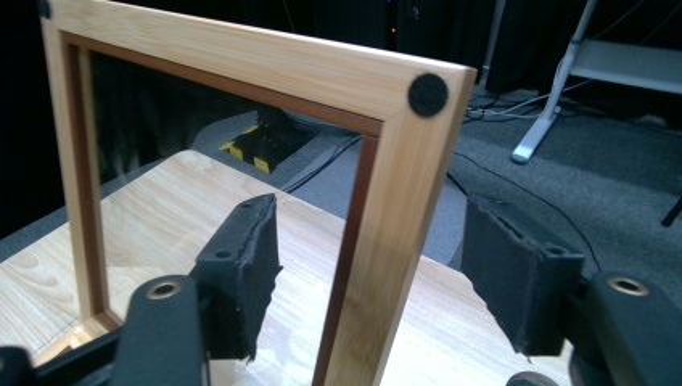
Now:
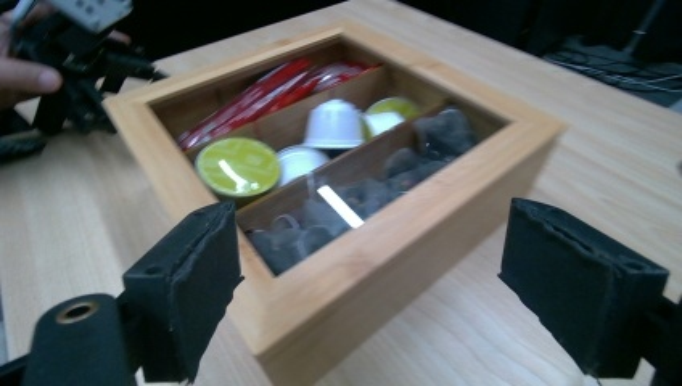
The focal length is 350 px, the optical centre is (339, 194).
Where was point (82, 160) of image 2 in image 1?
out of view
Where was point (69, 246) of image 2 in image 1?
out of view
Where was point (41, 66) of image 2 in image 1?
out of view
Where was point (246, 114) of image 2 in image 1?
out of view
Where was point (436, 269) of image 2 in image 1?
out of view
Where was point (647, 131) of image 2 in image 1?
[470, 332]
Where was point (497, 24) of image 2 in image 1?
hidden
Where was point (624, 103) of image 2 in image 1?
[447, 286]
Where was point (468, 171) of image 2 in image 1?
out of view
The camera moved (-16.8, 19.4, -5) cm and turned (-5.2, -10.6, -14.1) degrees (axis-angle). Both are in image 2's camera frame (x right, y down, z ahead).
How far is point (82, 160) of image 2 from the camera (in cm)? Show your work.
Match in image 1: out of view, so can't triangulate
Depth ~ 34.0 cm
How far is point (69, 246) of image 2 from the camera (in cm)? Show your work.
Match in image 1: out of view, so can't triangulate
Depth ~ 27.1 cm
